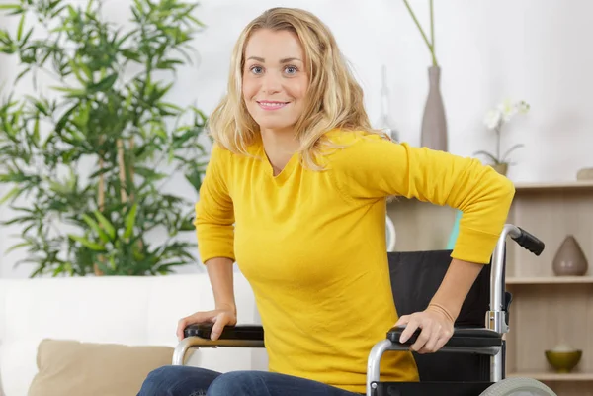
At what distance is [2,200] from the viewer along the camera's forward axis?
12.3 feet

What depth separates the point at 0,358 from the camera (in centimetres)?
256

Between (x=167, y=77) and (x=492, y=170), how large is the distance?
260 centimetres

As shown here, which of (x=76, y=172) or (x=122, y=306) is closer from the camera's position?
(x=122, y=306)

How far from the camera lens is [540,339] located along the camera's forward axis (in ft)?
11.2

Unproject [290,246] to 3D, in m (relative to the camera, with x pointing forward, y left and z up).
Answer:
(1.55, 0.01, -0.08)

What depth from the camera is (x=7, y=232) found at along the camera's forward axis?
4.13 metres

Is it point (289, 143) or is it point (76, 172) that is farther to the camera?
point (76, 172)

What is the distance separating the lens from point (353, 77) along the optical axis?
1.66 meters

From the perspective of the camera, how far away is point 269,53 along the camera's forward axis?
63.3 inches

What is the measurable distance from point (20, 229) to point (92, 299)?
171 centimetres

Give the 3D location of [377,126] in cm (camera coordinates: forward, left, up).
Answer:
(355, -32, 28)

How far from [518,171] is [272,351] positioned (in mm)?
2100

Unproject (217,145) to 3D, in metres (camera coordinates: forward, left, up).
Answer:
(1.78, 0.15, 0.10)

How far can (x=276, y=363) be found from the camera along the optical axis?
1690mm

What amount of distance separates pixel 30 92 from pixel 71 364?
204cm

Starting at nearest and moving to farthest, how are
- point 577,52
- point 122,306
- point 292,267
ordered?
1. point 292,267
2. point 122,306
3. point 577,52

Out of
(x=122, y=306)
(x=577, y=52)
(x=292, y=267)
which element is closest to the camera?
(x=292, y=267)

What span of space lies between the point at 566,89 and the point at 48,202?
2.16 m

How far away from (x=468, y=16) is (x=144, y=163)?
1.50m

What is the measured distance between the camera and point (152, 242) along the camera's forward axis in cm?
395

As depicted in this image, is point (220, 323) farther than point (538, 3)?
No

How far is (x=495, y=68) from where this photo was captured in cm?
359
